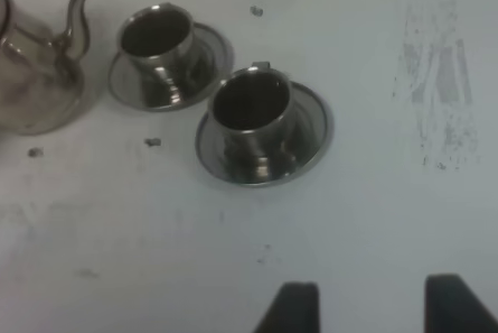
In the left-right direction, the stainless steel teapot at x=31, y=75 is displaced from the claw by 21.6 centimeters left.
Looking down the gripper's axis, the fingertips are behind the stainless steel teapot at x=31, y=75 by 35.9 centimeters.
